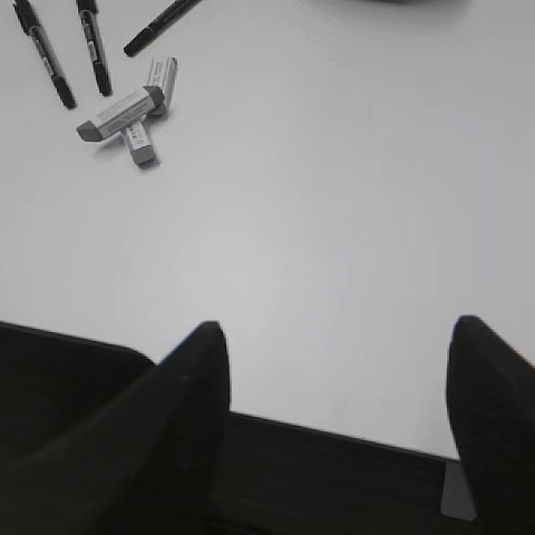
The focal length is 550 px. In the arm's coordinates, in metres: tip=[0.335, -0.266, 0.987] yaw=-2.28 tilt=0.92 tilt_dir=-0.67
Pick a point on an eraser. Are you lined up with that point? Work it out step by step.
Eraser: pixel (135, 136)
Going straight down, the gripper lands at: (355, 471)
Gap right in the picture ≈ -0.154 m
Gap up in the picture ≈ 0.226 m
Picture right, in the arm's axes = (cos(yaw), sin(yaw)) = (cos(-2.28), sin(-2.28)) = (-0.651, -0.759)
Picture up, in the arm's axes = (-sin(yaw), cos(yaw)) = (0.759, -0.651)
Move = gap right · picture right + gap up · picture up = -0.154 · (-0.651, -0.759) + 0.226 · (0.759, -0.651) = (0.272, -0.030) m
Target = tip + move = (0.335, -0.266) + (0.272, -0.030) = (0.607, -0.296) m
Length of the move = √(0.272² + (-0.030)²) = 0.274 m
Lined up (within 0.02 m)? 0.274 ≥ 0.02, so no
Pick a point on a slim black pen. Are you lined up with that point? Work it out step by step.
Slim black pen: pixel (149, 32)
Going straight down, the gripper lands at: (355, 471)
Gap right in the picture ≈ -0.162 m
Gap up in the picture ≈ 0.336 m
Picture right, in the arm's axes = (cos(yaw), sin(yaw)) = (cos(-2.28), sin(-2.28)) = (-0.651, -0.759)
Picture up, in the arm's axes = (-sin(yaw), cos(yaw)) = (0.759, -0.651)
Move = gap right · picture right + gap up · picture up = -0.162 · (-0.651, -0.759) + 0.336 · (0.759, -0.651) = (0.360, -0.096) m
Target = tip + move = (0.335, -0.266) + (0.360, -0.096) = (0.695, -0.362) m
Length of the move = √(0.360² + (-0.096)²) = 0.373 m
Lined up (within 0.02 m)? 0.373 ≥ 0.02, so no
